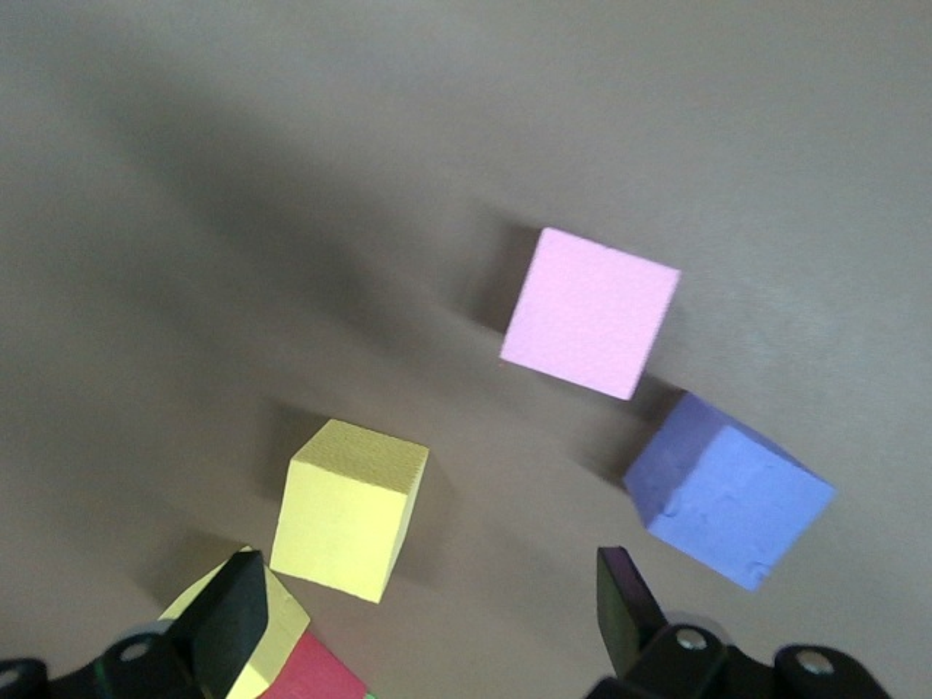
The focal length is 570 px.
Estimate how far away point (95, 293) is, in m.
0.330
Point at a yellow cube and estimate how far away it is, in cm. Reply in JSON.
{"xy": [350, 507], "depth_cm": 27.2}
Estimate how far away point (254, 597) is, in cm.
14.2
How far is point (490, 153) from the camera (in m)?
0.291
